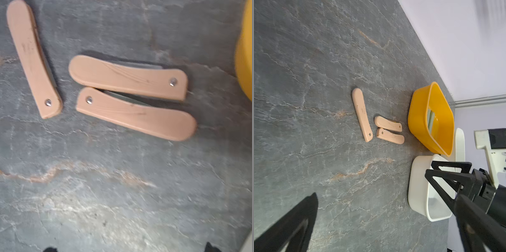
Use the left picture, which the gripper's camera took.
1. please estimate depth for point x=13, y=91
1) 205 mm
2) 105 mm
1
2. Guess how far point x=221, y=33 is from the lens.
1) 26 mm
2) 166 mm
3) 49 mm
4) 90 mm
2
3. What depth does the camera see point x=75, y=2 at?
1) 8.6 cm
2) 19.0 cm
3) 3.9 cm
2
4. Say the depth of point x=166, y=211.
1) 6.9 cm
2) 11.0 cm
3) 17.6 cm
3
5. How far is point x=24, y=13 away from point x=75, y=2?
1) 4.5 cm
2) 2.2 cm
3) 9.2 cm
1
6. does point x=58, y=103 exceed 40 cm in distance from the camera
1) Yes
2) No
2
